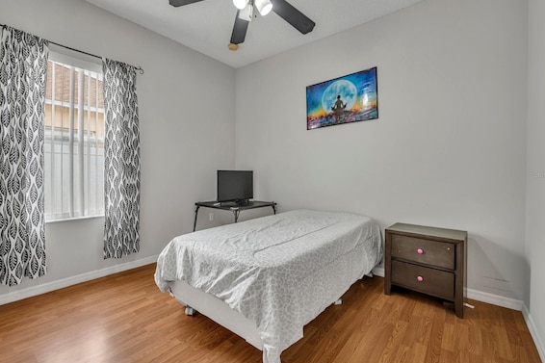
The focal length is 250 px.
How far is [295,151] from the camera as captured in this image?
355 centimetres

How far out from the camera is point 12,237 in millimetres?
1997

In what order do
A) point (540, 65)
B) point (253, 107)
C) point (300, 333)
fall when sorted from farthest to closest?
point (253, 107), point (540, 65), point (300, 333)

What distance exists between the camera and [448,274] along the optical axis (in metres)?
2.15

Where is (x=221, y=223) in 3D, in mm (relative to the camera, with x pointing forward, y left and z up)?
(3996, 815, -666)

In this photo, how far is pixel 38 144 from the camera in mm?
2104

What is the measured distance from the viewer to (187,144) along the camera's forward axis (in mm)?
3495

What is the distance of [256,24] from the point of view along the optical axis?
2891mm

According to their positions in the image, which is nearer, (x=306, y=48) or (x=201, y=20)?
(x=201, y=20)

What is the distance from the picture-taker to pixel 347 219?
2764 mm

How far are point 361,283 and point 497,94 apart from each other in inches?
83.4

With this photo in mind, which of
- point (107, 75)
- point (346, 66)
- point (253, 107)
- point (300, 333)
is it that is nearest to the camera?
point (300, 333)

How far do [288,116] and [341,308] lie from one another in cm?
248

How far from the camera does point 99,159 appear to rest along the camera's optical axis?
266 centimetres

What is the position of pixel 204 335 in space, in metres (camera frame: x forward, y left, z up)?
(1.78, 0.48, -1.07)

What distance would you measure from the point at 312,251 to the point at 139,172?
2.20m

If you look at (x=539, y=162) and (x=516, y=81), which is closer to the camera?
(x=539, y=162)

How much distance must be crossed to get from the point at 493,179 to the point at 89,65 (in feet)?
13.2

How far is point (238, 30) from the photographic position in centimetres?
216

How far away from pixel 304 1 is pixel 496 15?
65.8 inches

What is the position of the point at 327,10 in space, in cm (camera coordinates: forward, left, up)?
(265, -58, 182)

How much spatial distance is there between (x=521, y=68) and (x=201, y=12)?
2993 millimetres

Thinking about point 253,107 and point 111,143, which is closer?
point 111,143
